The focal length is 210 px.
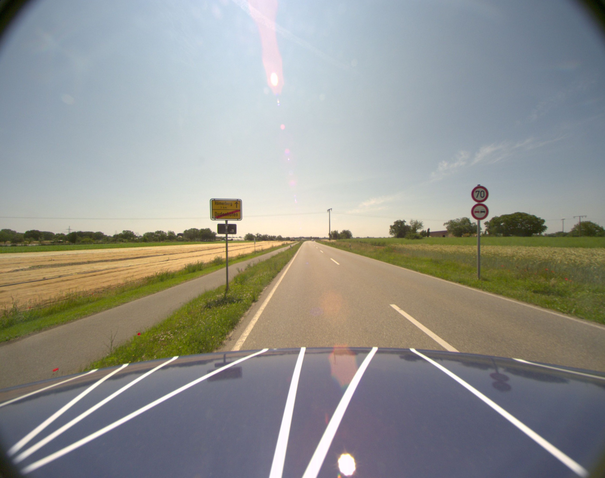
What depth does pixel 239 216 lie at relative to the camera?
665 cm

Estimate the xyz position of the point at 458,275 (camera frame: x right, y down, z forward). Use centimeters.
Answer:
(661, 145, 908)

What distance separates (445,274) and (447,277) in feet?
1.84

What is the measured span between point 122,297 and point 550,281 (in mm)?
15008

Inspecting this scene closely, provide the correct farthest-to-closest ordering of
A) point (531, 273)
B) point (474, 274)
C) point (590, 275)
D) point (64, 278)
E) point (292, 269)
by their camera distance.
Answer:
point (64, 278) → point (292, 269) → point (474, 274) → point (531, 273) → point (590, 275)

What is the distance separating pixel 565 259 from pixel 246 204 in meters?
11.8

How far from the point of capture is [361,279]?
28.1ft

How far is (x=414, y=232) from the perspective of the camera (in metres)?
77.8

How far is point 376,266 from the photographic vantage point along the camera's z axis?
1274 cm

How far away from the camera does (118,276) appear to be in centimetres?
1585

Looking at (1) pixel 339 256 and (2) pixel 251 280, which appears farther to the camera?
(1) pixel 339 256

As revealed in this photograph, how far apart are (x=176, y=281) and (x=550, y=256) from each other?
17.1m

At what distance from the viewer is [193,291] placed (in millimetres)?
8818

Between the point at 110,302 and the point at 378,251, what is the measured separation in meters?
19.6

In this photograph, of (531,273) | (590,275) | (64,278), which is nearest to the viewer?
(590,275)

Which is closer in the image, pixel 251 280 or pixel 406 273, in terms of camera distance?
pixel 251 280

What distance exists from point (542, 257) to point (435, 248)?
29.8 ft

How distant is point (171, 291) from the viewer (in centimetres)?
905

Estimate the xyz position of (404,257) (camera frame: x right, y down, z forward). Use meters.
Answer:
(7.69, 1.23, 16.22)

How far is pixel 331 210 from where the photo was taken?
7102 centimetres

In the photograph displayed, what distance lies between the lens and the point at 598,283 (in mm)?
5796

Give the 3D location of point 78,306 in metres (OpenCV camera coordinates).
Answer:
(-7.11, 2.05, 6.69)

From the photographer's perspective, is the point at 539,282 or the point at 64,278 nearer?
the point at 539,282
